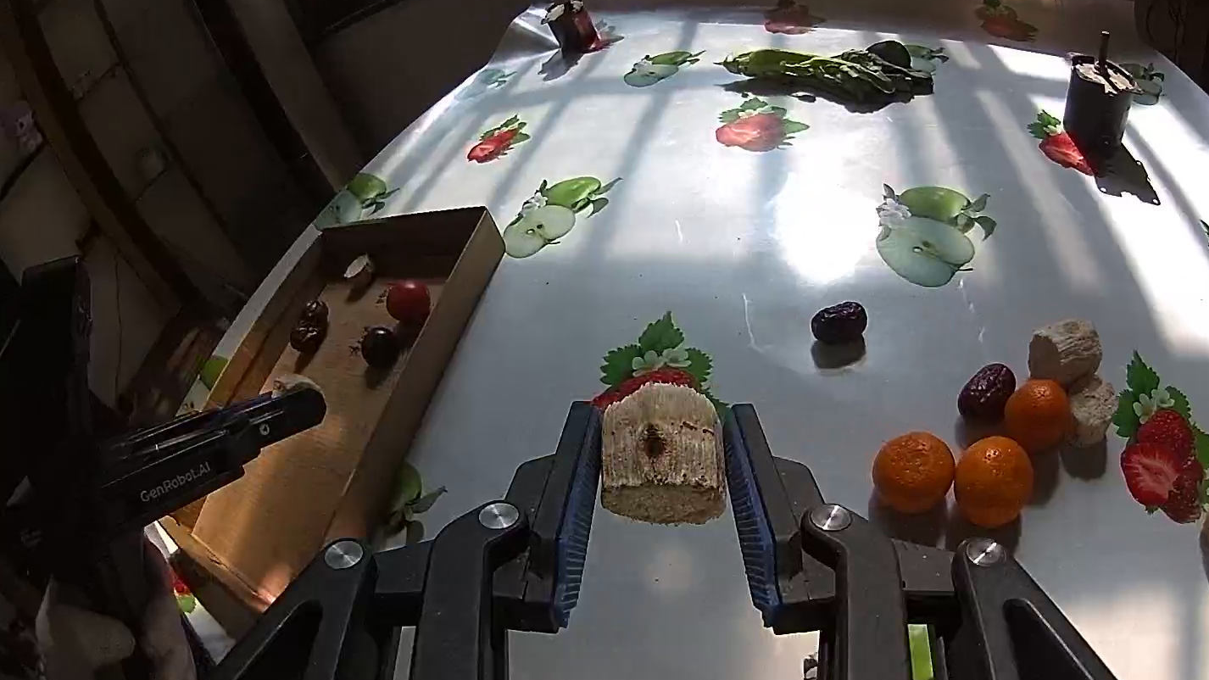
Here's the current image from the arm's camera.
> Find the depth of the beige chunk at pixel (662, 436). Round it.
10 centimetres
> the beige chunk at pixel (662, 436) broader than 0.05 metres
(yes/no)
no
